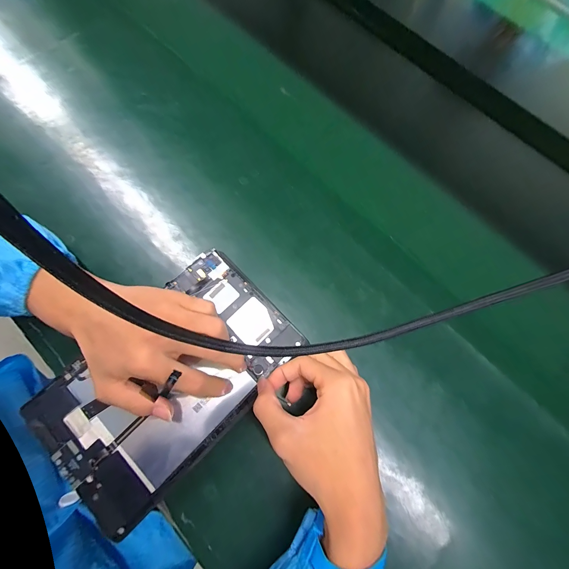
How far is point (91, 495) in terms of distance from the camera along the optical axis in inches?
9.70

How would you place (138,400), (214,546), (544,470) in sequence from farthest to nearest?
(544,470) > (214,546) > (138,400)

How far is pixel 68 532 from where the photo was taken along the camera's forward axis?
0.278 metres

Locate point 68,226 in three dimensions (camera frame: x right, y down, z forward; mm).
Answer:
(-270, -73, 350)

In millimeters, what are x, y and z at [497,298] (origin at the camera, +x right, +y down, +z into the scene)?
(109, 7, 144)

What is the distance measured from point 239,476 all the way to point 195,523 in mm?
55

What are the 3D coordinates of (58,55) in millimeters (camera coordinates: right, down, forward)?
(-346, -351, 430)

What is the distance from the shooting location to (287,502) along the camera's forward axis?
0.277m

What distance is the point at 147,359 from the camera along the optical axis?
22.7cm

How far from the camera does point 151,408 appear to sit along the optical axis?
0.238 metres

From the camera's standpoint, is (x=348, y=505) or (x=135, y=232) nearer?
(x=348, y=505)

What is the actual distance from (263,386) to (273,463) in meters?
0.087

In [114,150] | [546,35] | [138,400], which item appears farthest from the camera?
[546,35]

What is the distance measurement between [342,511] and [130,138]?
49.2cm

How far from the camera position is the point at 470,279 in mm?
373

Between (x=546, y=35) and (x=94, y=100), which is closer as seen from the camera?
(x=94, y=100)

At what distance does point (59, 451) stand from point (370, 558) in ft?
0.901

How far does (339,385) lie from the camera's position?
235 mm

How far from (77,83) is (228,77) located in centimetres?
22.6

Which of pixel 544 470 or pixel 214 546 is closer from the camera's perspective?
pixel 214 546

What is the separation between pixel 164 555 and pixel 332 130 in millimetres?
643

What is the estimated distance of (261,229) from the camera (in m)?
0.365

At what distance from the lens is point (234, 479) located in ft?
0.925
